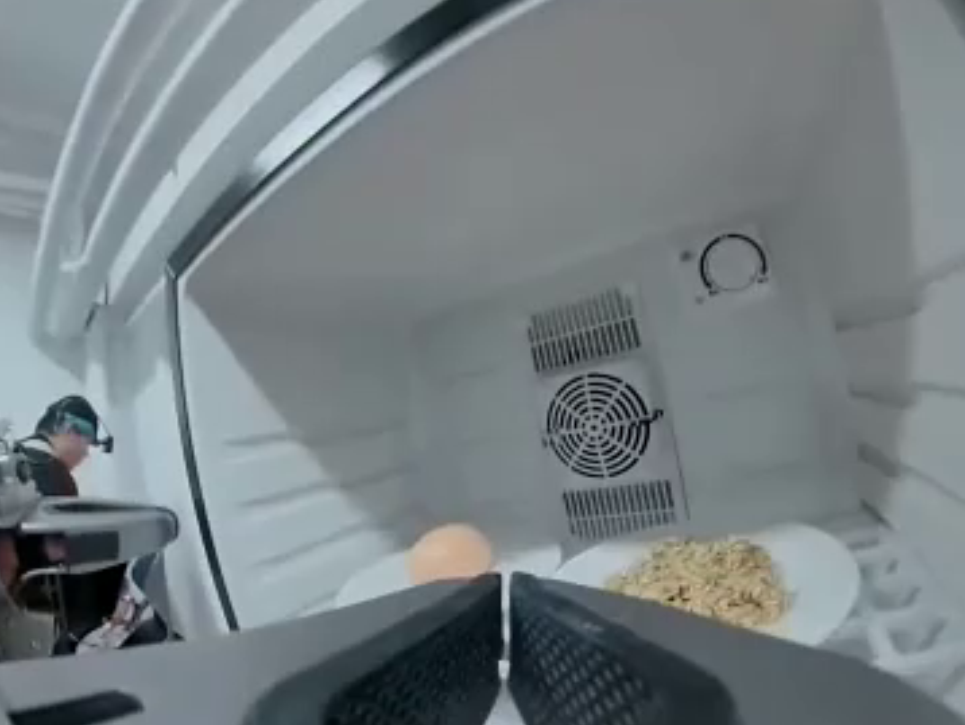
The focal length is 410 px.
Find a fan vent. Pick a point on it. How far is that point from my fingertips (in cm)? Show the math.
Where the fingertips would meet: at (484, 566), depth ≈ 10.7 cm
Fan vent: at (599, 419), depth ≈ 31.0 cm
Ahead = object depth - fingertip depth = 31.0 - 10.7 = 20.3 cm
Right of the fingertips ≈ 7.6 cm
Down from the fingertips ≈ -1.9 cm
Total distance = √(ahead² + right² + down²) = √(20.3² + 7.6² + (-1.9)²) = 21.8 cm
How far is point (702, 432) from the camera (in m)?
0.275
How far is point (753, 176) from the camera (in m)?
0.207
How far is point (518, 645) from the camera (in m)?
0.095
